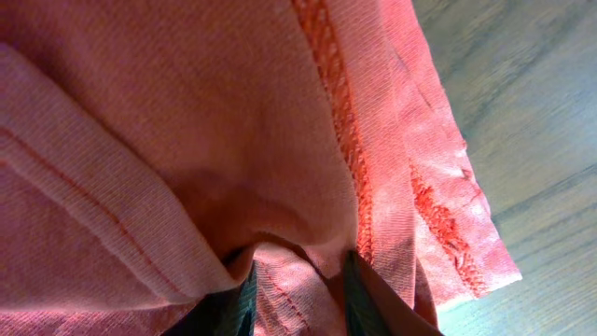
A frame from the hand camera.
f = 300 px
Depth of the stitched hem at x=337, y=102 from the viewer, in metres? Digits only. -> 0.072
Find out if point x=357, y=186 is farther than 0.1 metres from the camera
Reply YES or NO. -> NO
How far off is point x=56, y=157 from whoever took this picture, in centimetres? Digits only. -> 6.0
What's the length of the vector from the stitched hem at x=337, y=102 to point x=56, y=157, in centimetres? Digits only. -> 6.0
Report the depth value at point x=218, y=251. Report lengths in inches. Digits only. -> 3.2
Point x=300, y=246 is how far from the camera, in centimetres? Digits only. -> 8.6
